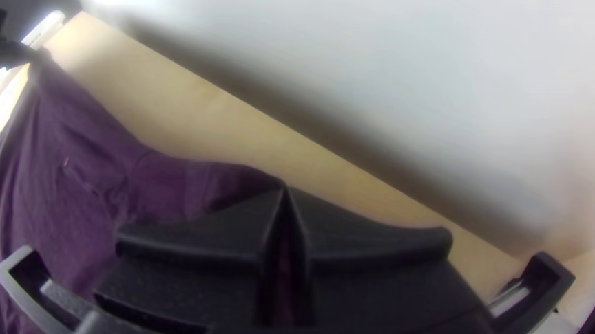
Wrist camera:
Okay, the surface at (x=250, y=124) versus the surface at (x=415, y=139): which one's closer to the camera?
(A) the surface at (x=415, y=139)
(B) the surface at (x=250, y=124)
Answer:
(B)
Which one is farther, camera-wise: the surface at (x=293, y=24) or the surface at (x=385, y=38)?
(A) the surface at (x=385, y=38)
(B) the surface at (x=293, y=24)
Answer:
(B)
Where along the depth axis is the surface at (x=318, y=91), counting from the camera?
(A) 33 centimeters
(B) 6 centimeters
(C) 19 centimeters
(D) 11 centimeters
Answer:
(A)
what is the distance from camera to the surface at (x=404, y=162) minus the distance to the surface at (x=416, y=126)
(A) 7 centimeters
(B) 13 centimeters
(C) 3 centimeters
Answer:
(A)
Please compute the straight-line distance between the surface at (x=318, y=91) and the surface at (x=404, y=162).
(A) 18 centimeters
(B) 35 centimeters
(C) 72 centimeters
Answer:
(A)
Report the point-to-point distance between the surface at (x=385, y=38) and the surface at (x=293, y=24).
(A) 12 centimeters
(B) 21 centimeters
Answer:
(A)
